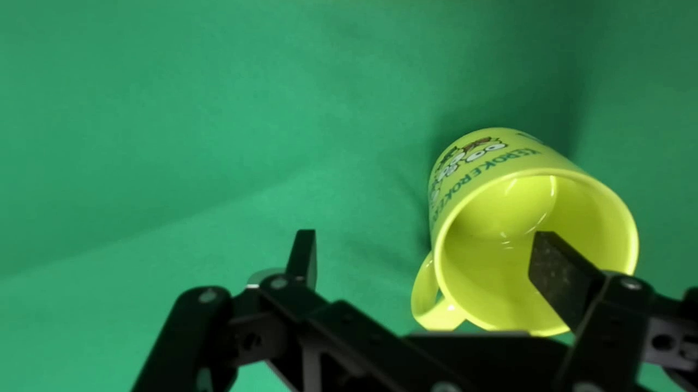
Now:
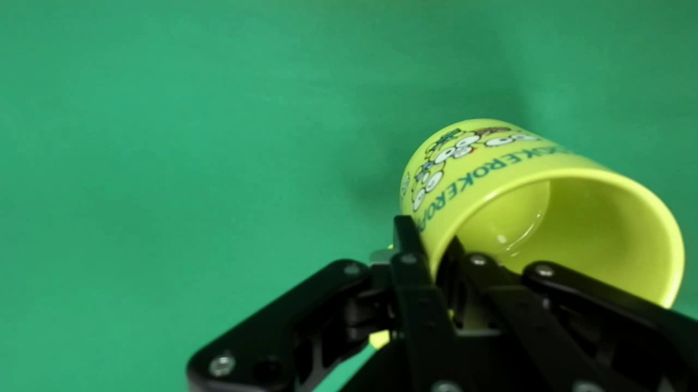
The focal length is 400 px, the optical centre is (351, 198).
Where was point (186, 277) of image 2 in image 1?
[78, 133]
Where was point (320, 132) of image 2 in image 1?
[250, 35]
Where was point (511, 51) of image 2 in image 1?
[452, 25]
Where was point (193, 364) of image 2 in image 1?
on the gripper
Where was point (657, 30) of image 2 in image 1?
[584, 57]
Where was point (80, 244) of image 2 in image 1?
out of view
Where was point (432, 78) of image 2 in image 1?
[372, 22]
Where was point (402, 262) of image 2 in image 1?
on the gripper
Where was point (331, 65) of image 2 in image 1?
out of view
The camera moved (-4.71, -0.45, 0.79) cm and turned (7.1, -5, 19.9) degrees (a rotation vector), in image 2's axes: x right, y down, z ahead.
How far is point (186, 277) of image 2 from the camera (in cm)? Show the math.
Match in image 1: (78, 133)
Lens distortion: small
Without the rotation = (78, 133) rotated by (-7.1, 5, -19.9) degrees = (128, 270)
Disparity in x = 128 - 186 = -58 px
Pixels from centre = 128 - 351 = -223 px
Depth = (focal length * move right - pixels from centre * move ahead) / disparity = (400 * (-4.71) - (-223) * 0.79) / (-58) = (-1884 - (-176.17)) / (-58) = -1707.83 / (-58) = 29.4 cm
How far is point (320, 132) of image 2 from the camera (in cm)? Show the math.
Match in image 1: (250, 35)
Lens distortion: small
Without the rotation = (250, 35) rotated by (-7.1, 5, -19.9) degrees = (251, 127)
Disparity in x = 251 - 320 = -69 px
Pixels from centre = 251 - 351 = -100 px
Depth = (focal length * move right - pixels from centre * move ahead) / disparity = (400 * (-4.71) - (-100) * 0.79) / (-69) = (-1884 - (-79)) / (-69) = -1805 / (-69) = 26.2 cm
